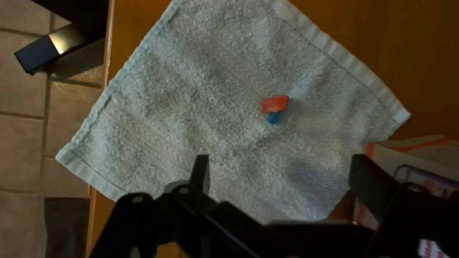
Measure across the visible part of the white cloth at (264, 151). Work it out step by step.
Physical size: about 23.6 cm
Edge pixels: (134, 51), (335, 206)
Apparent size = sqrt((335 - 134)^2 + (206 - 51)^2) = 254 px
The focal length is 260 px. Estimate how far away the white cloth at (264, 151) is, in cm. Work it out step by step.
Distance = focal length * physical size / apparent size = 260 * 23.6 / 254 = 24.2 cm
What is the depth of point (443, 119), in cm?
26.9
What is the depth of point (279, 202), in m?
0.25
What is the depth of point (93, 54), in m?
1.06
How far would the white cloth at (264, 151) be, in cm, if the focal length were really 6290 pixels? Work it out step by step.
Distance = focal length * physical size / apparent size = 6290 * 23.6 / 254 = 584.4 cm
